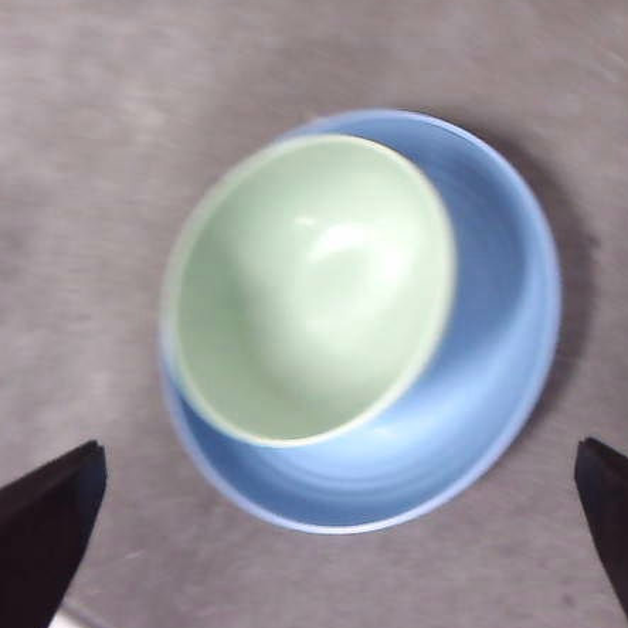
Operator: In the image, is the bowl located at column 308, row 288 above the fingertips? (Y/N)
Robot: Y
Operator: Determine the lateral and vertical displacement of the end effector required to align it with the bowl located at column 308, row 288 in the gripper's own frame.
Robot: left: 1.7 centimetres / down: 3.9 centimetres
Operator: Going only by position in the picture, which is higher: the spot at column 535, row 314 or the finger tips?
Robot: the spot at column 535, row 314
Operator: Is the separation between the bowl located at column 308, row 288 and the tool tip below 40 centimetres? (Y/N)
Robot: Y
